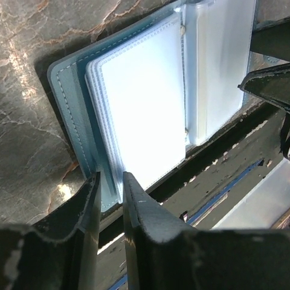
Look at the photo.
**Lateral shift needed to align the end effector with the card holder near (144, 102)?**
Right: 1.8 centimeters.

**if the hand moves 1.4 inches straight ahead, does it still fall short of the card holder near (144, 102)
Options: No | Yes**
No

